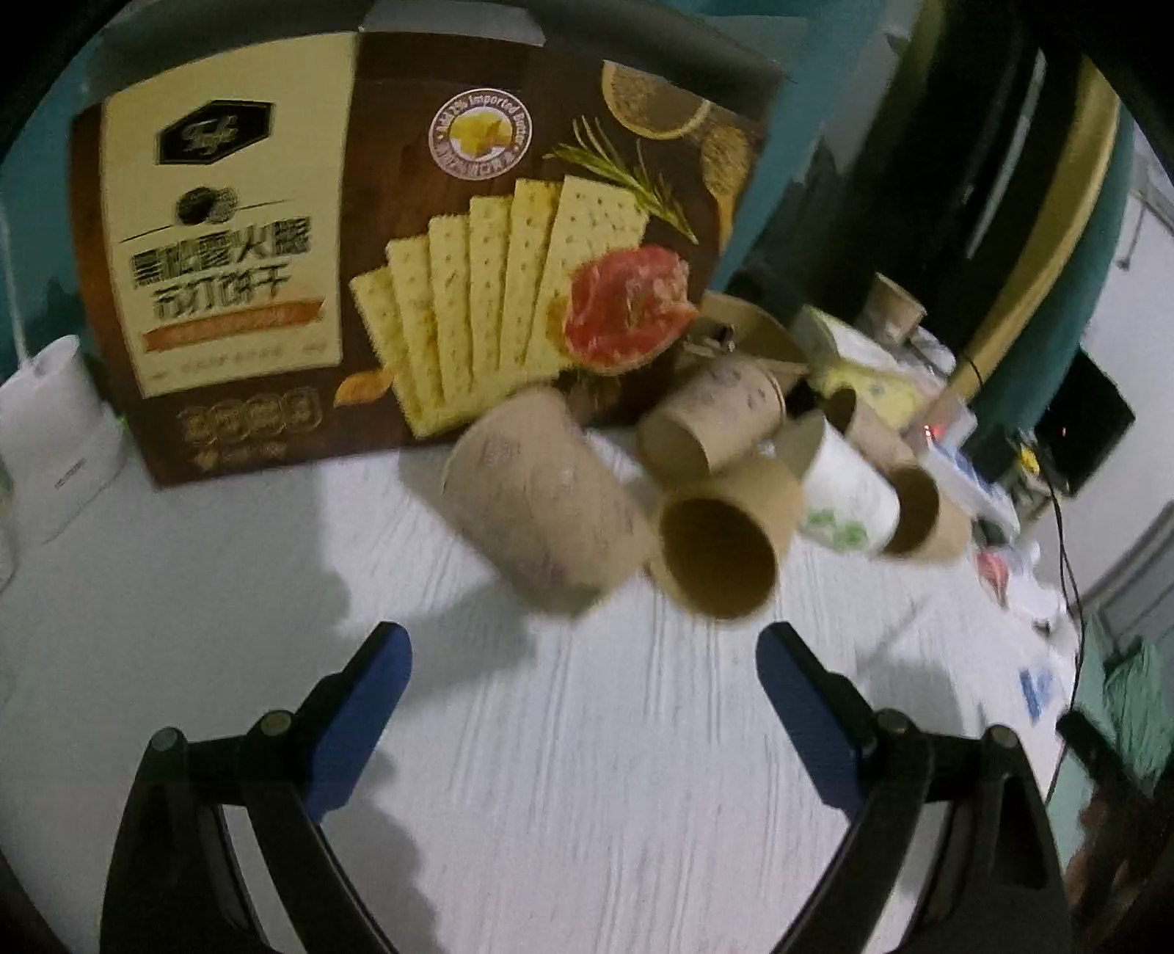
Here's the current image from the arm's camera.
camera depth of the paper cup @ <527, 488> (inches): 7
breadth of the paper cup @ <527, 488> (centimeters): 9
